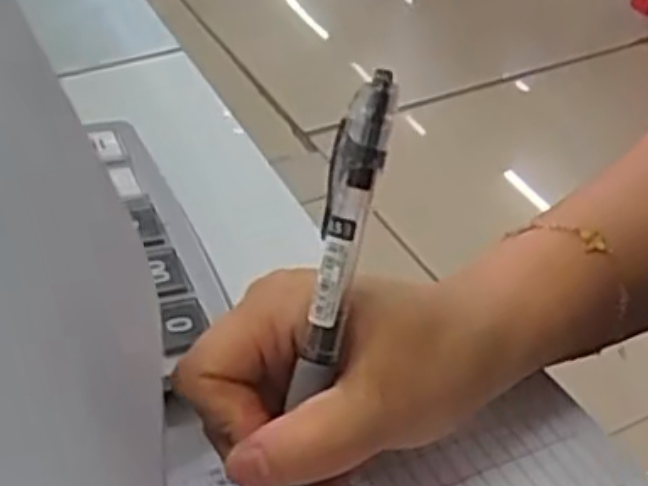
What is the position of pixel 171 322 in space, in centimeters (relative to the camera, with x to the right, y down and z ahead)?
(-5.2, 2.7, 33.6)

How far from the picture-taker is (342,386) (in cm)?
26.5

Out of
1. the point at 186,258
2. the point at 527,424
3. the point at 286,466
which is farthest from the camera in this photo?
the point at 186,258

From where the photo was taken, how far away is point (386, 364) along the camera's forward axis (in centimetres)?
27.1

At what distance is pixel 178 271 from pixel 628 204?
162 mm

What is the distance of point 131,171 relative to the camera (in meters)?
0.41

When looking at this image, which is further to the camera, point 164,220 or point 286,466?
point 164,220

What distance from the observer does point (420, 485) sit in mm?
307

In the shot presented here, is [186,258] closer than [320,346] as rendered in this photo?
No

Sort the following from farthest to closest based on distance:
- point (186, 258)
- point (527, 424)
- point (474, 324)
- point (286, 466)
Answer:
point (186, 258) → point (527, 424) → point (474, 324) → point (286, 466)

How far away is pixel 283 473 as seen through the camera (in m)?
0.26

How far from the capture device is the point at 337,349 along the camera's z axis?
271mm

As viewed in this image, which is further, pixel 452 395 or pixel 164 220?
pixel 164 220

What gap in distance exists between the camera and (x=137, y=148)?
416mm

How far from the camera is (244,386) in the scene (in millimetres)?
274

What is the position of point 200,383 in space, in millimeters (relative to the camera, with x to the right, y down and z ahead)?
(-34, 39, 271)

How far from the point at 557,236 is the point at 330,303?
0.10 metres

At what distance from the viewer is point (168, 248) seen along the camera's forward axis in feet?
1.21

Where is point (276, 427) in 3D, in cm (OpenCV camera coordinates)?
(-1.3, 4.9, 26.3)

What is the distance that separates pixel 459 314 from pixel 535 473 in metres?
0.06

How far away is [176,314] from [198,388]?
0.238 ft

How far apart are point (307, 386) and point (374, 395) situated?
1.9 cm
